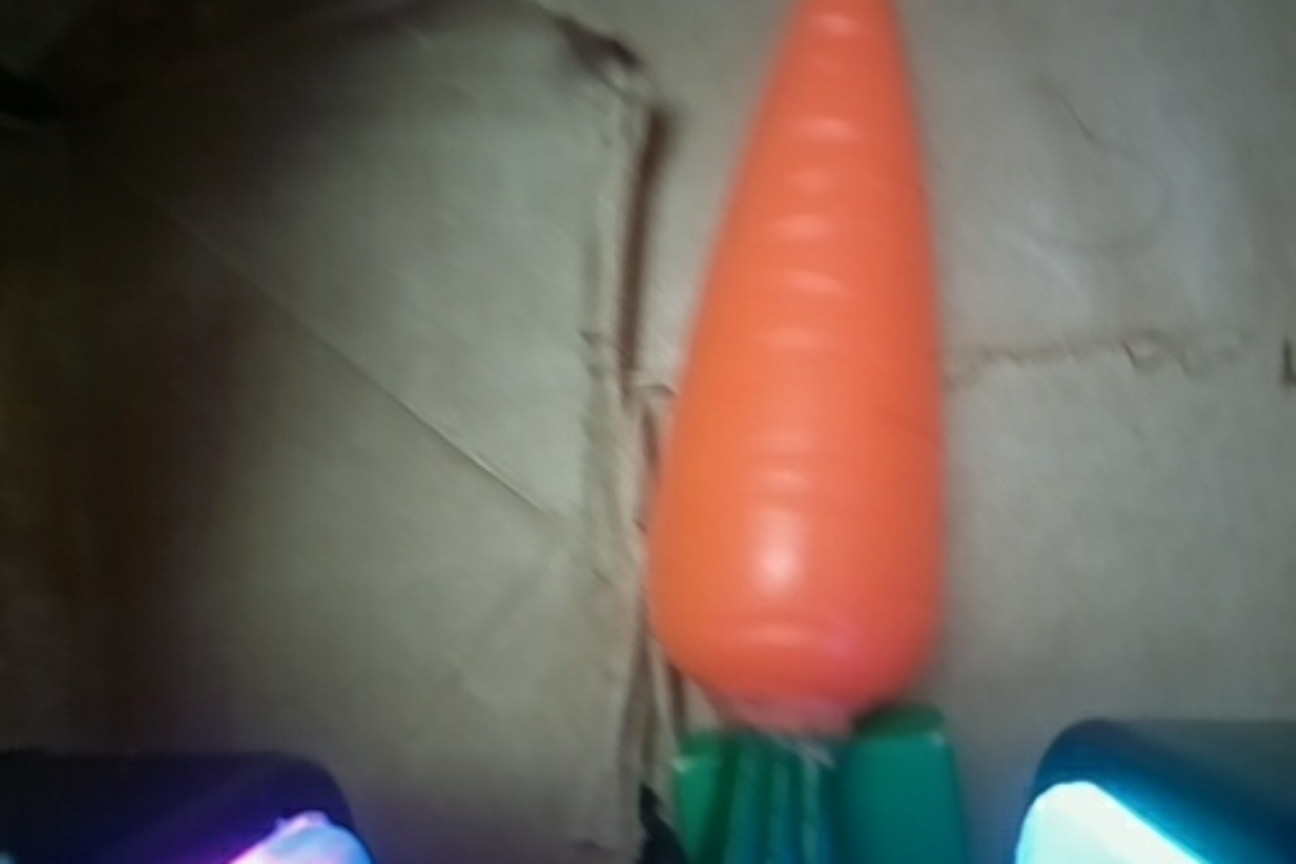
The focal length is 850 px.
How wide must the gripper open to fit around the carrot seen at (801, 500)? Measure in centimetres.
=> Around 2.6 centimetres, I'd say.
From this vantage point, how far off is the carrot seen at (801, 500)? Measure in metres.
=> It's roughly 0.082 metres from the lens.
